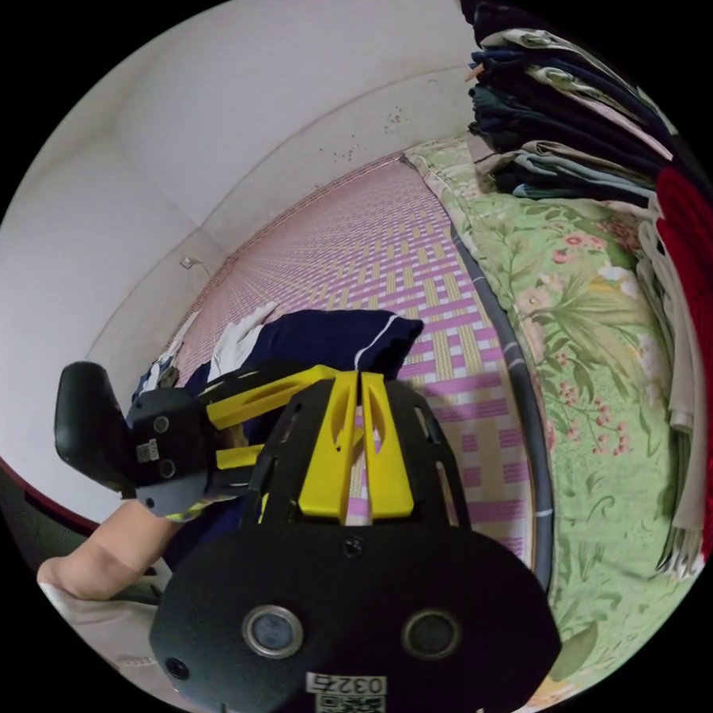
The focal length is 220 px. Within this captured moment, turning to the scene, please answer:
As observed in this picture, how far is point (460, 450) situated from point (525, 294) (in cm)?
18.8

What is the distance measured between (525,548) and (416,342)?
26.2cm

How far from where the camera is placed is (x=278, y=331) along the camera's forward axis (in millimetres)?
492

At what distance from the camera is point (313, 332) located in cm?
41.2

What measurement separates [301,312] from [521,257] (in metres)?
0.419

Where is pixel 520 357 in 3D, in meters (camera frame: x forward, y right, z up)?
(0.199, 0.172, 0.002)

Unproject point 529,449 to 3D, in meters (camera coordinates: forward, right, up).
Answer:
(0.154, 0.156, -0.080)

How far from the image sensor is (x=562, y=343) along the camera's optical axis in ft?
0.509

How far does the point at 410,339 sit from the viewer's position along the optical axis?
299 millimetres

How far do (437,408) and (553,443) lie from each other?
0.122 m

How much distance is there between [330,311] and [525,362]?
0.347 meters

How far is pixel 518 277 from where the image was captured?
0.223 metres

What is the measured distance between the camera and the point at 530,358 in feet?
0.600

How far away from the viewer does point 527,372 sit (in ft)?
0.610

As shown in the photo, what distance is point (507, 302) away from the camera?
0.234 m

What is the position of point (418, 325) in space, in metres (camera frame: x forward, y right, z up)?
(0.302, 0.085, 0.043)

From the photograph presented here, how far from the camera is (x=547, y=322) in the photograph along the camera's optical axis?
175 millimetres

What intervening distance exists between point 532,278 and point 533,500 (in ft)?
0.765
